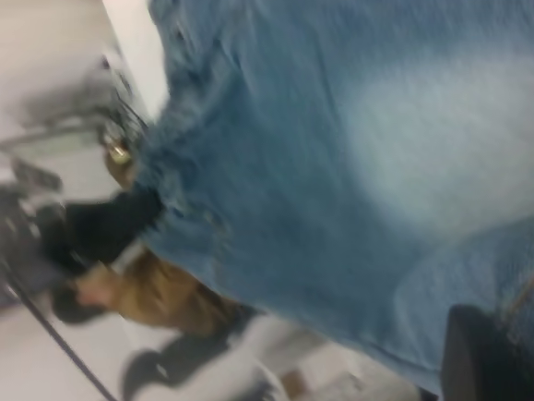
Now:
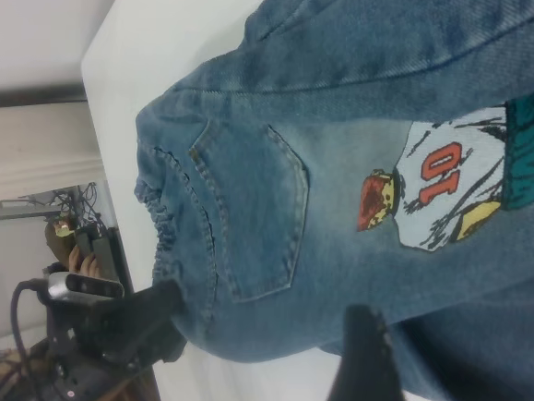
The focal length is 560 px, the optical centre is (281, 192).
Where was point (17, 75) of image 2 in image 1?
out of view
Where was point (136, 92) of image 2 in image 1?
out of view
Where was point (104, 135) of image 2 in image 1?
out of view
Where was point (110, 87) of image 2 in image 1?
out of view
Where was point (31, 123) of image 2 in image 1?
out of view
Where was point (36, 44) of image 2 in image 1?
out of view
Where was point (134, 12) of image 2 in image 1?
out of view
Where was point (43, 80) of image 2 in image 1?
out of view
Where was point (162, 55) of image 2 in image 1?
out of view
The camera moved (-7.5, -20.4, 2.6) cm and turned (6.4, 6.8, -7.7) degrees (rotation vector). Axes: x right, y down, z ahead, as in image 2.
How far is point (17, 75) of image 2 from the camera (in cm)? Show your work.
Match in image 1: out of view, so can't triangulate
Depth ≈ 74.3 cm
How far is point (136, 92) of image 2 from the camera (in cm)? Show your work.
Match in image 1: out of view, so can't triangulate
Depth ≈ 57.0 cm
